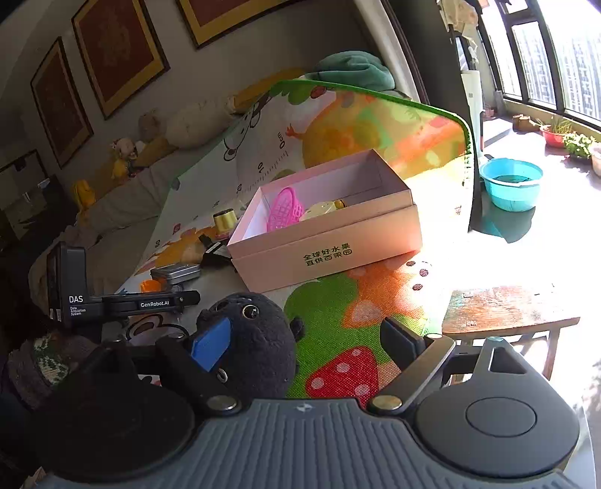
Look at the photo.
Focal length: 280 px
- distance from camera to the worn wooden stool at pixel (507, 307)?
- around 488 mm
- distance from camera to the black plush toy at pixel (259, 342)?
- around 126 mm
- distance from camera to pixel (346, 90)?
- around 531 mm
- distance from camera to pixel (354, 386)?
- around 184 mm
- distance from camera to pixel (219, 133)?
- around 1227 mm
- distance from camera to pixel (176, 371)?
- around 67 mm
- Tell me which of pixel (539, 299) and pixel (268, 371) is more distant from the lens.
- pixel (539, 299)
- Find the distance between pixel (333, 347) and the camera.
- around 223 mm
